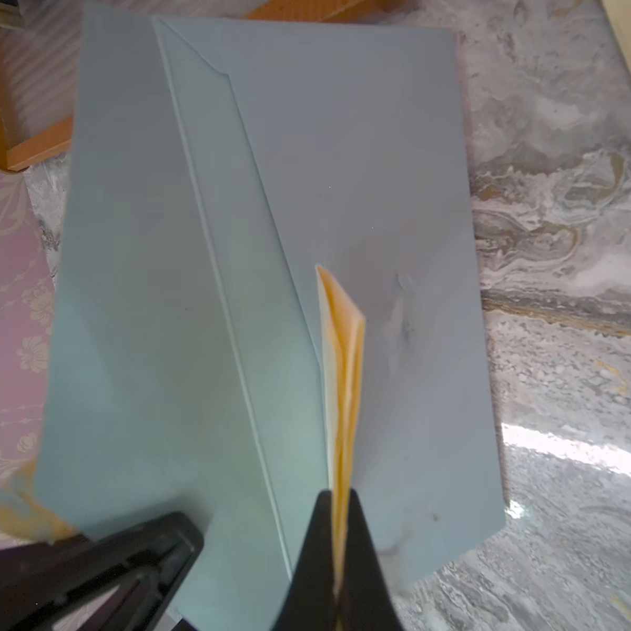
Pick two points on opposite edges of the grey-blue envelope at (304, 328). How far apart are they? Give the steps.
True size ≈ 16.1 cm
Endpoints: (55, 311), (485, 341)
Size in the image = √((485 - 55)² + (341 - 311)²) = 431 px
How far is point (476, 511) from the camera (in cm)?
17.9
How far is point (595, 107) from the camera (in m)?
0.131
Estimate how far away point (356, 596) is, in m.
0.061
